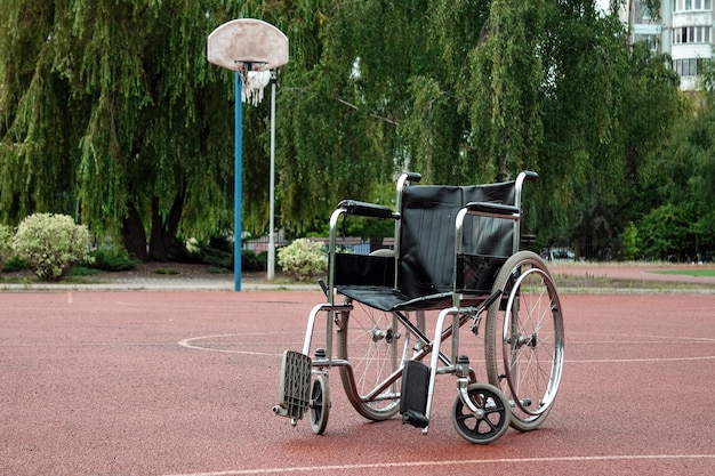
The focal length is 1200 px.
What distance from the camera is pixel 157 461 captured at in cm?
567

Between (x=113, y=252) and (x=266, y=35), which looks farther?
(x=113, y=252)

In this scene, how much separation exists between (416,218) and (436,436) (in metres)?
1.44

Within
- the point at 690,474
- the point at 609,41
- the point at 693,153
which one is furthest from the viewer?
the point at 693,153

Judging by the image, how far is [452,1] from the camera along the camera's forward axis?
1006 inches

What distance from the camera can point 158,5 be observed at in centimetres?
2855

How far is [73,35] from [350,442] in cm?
2426

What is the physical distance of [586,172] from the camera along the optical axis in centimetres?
2733

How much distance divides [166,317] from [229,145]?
14.3 meters

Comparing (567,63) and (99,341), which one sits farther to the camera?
(567,63)

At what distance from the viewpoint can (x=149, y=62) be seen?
3009cm

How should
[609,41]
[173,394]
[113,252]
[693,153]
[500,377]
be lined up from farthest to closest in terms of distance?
[693,153], [113,252], [609,41], [173,394], [500,377]

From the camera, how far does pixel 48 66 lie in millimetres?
29391

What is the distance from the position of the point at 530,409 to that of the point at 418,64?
844 inches

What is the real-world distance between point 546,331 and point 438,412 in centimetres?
725

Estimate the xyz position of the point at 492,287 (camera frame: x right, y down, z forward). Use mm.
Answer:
(758, 275, 6738)

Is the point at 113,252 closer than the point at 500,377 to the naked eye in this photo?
No

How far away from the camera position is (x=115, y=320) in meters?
15.7

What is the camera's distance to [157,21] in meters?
29.3

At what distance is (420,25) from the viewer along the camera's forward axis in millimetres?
27938

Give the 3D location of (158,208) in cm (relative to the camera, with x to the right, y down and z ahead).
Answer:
(-538, -80, 3247)

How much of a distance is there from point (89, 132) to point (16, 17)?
3.27 m

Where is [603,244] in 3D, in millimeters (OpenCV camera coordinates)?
(12497, 348, 61125)
